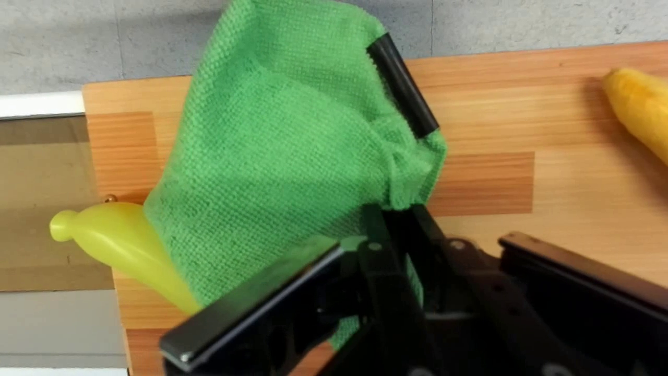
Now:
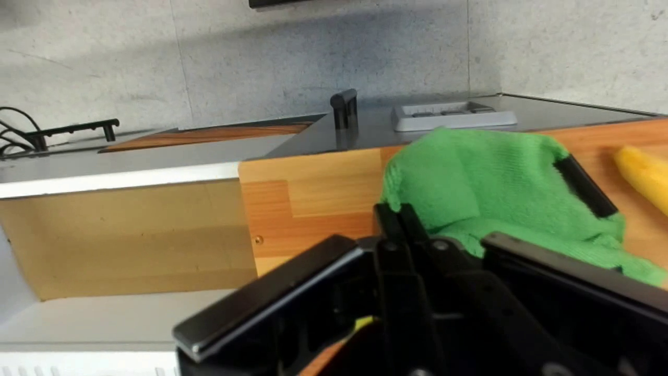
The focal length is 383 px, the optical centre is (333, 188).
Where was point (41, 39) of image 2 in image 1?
out of view
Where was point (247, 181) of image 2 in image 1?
[95, 112]
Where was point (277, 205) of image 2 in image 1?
[138, 150]
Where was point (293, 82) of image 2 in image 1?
hidden
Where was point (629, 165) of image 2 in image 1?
[627, 94]
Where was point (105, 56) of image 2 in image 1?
[33, 30]
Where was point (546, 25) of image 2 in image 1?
[512, 33]
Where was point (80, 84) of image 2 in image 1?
out of view
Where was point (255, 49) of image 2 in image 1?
[205, 35]
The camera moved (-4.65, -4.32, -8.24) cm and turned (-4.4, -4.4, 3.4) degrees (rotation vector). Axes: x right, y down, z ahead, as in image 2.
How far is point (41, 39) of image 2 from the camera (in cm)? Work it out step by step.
Match in image 1: out of view, so can't triangulate
Depth ≈ 90.4 cm
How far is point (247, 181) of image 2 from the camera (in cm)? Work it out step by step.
Match in image 1: (95, 112)
Lens distortion: small
Without the rotation = (95, 112) rotated by (4.4, 4.4, -3.4) degrees = (126, 98)
Disparity in x = 126 - 247 = -121 px
Pixels from centre = 126 - 333 = -207 px
Depth = (focal length × move right - pixels from centre × move ahead) / disparity = (383 × (-4.65) - (-207) × (-8.24)) / (-121) = (-1780.95 - 1705.68) / (-121) = -3486.63 / (-121) = 28.8 cm
